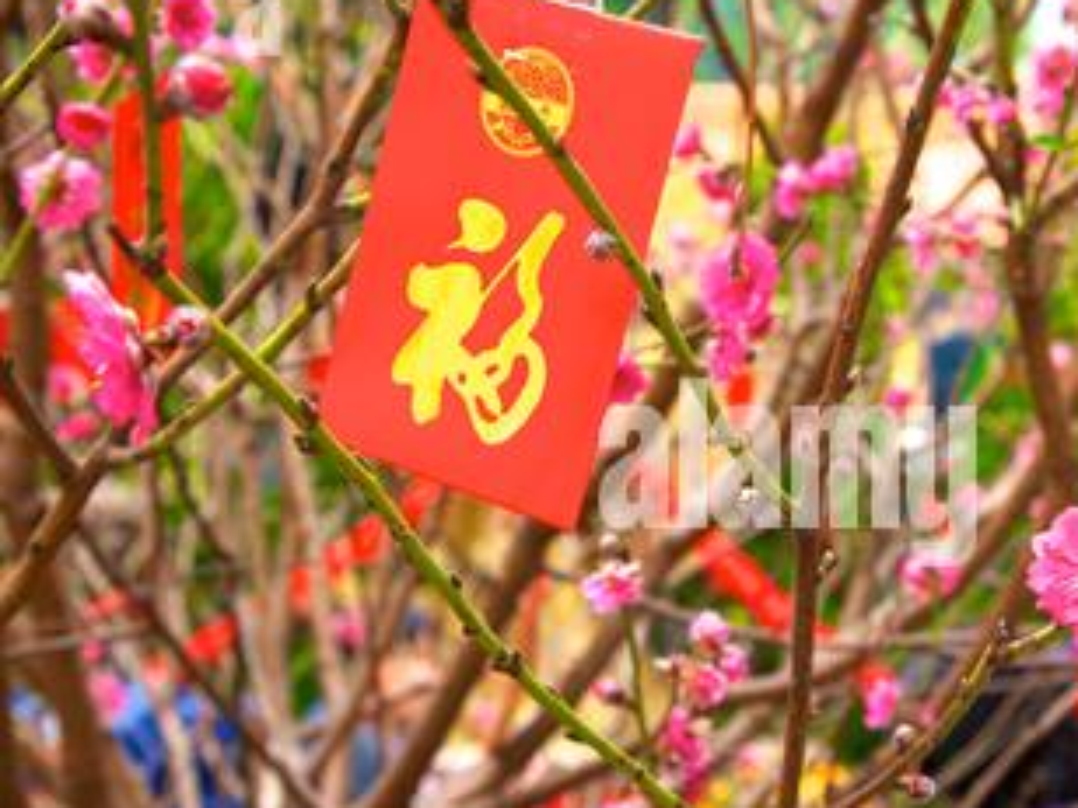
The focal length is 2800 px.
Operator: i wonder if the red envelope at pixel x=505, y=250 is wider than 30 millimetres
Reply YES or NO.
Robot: YES
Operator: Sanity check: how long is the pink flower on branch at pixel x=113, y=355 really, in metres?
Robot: My estimate is 0.041 metres.
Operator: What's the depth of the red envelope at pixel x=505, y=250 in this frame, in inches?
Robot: Depth: 25.2 inches.
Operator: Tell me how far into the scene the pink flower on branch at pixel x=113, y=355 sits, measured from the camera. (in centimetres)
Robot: Close to 63.8 centimetres.
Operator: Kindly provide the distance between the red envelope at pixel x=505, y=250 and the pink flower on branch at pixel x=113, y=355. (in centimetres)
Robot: Around 9.2 centimetres.
